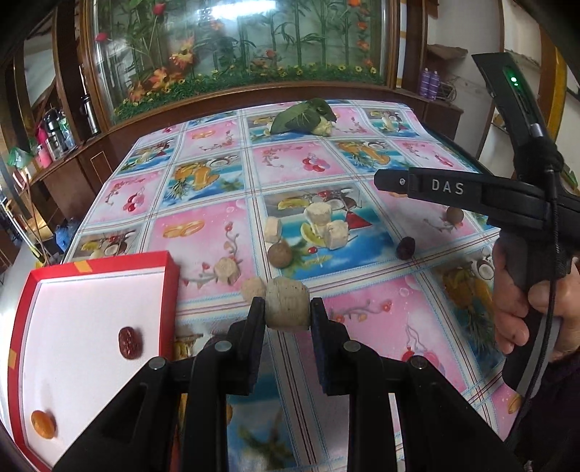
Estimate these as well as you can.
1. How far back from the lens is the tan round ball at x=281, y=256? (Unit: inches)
7.5
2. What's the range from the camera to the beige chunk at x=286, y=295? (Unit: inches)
4.4
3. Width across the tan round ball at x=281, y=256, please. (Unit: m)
0.022
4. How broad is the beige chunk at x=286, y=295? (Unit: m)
0.022
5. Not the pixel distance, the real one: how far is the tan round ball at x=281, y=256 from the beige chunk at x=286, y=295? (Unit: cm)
8.2
